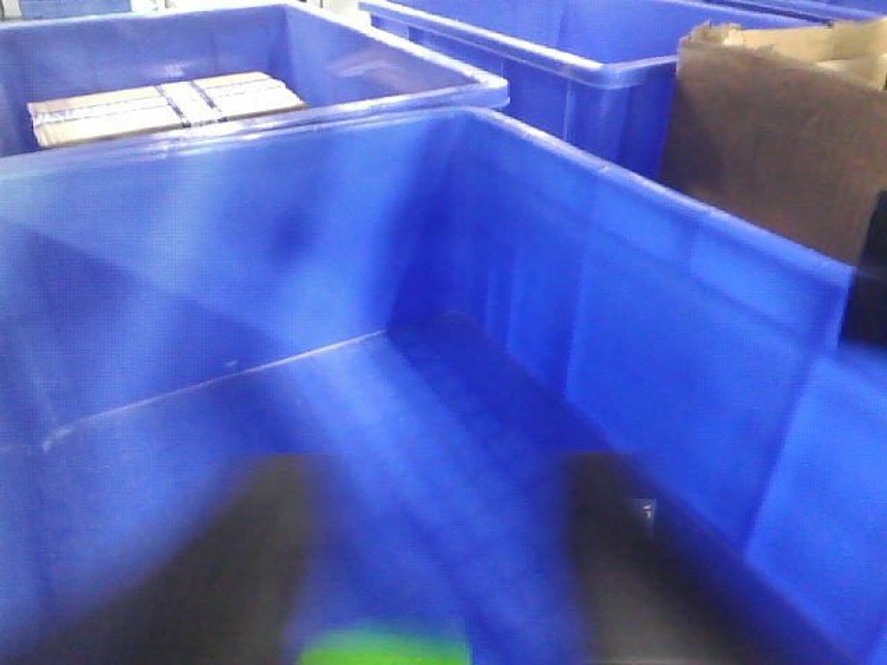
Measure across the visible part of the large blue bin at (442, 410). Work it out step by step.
Physical size ≈ 30.8 cm
Edges: (442, 625), (444, 110)
Size in the image = √((444 - 442)² + (625 - 110)²) = 515 px
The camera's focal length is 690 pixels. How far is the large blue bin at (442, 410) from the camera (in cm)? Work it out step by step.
Distance from the camera = focal length · physical size / size in the image = 690 · 30.8 / 515 = 41.3 cm
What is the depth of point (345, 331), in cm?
49.7
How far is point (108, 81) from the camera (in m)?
0.79
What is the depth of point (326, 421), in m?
0.43
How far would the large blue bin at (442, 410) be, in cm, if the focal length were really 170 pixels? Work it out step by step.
Distance from the camera = focal length · physical size / size in the image = 170 · 30.8 / 515 = 10.2 cm
